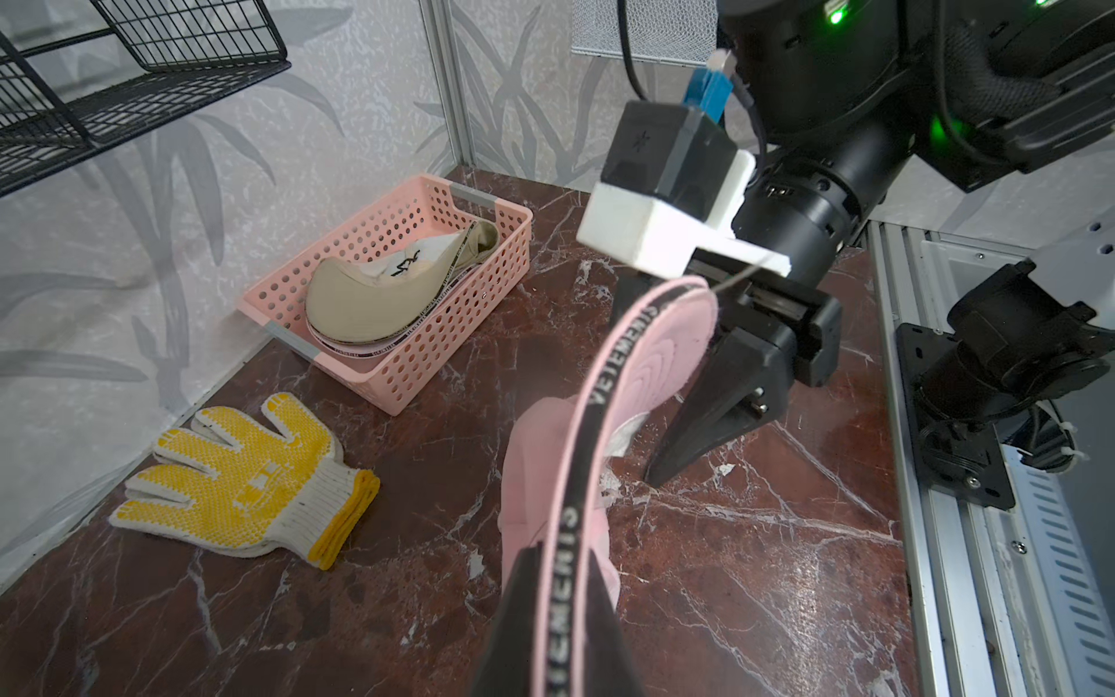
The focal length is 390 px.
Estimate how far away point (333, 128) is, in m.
0.551
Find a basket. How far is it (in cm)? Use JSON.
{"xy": [422, 362], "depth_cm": 42.6}
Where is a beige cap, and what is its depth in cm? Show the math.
Location: (355, 301)
Endpoints: (306, 314), (477, 265)
Apparent span = sqrt((477 - 306)^2 + (314 - 265)^2) = 178 px
Actual span ≈ 17.9 cm
Depth = focal length * actual span / apparent span = 390 * 17.9 / 178 = 39.2 cm
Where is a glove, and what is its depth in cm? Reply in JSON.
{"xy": [242, 476], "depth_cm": 37.8}
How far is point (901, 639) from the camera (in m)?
0.298
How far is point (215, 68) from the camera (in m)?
0.286
